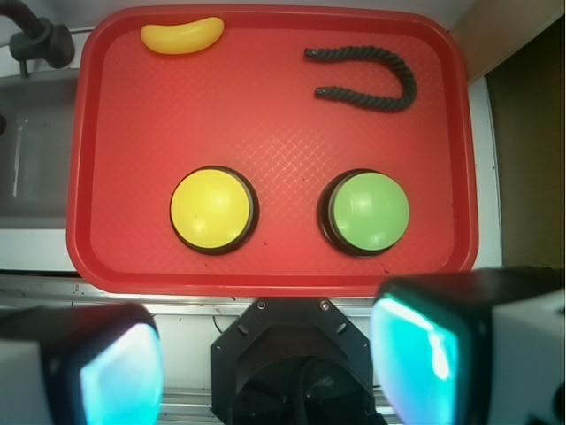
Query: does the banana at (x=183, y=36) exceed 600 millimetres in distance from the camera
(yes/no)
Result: No.
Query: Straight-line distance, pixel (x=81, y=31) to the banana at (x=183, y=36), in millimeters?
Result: Approximately 146 millimetres.
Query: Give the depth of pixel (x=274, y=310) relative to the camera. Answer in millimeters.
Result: Approximately 259 millimetres.
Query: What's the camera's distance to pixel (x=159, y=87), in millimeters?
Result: Approximately 301 millimetres.
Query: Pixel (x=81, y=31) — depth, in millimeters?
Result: Approximately 323 millimetres.
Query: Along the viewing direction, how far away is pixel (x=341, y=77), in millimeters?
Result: Approximately 307 millimetres.
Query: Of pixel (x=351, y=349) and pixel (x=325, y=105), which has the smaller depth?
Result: Pixel (x=351, y=349).
